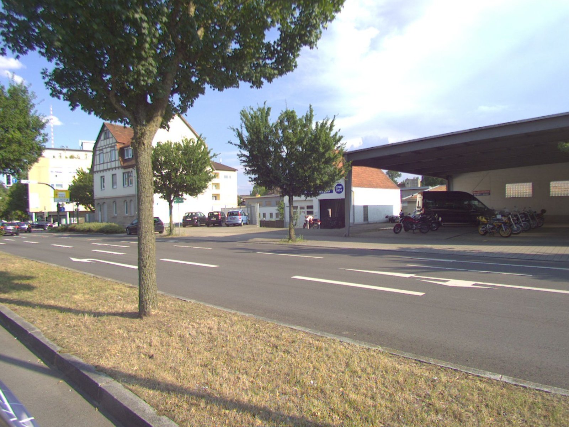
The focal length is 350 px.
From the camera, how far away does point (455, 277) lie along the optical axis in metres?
8.23

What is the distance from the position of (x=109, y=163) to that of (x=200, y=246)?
27.2 metres

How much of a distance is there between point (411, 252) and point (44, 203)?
2827 inches

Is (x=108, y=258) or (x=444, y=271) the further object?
(x=108, y=258)

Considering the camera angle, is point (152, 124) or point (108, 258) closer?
point (152, 124)

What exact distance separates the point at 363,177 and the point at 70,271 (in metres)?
31.2

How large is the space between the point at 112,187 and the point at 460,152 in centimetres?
3508

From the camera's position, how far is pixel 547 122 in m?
14.8

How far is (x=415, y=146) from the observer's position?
59.5 ft

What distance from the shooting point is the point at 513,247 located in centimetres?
1397

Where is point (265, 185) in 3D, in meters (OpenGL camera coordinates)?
(-1.05, 1.48, -19.62)

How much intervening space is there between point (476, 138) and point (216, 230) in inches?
888

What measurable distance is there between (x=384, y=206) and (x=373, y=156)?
18539 mm

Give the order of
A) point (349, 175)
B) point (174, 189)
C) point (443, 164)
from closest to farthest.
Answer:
point (349, 175) < point (443, 164) < point (174, 189)

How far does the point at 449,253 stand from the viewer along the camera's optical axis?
13.2 metres

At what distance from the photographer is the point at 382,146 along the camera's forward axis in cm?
1905

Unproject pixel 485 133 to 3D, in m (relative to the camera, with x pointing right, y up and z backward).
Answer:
(9.09, 3.50, -16.21)

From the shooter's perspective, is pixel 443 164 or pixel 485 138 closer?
pixel 485 138

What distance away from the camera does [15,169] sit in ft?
37.0

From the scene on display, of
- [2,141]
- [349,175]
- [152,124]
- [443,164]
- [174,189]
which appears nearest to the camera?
[152,124]

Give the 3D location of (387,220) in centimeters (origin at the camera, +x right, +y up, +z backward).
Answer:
(1079, -71, -3753)

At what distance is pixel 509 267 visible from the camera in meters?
9.53

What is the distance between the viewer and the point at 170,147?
25574mm
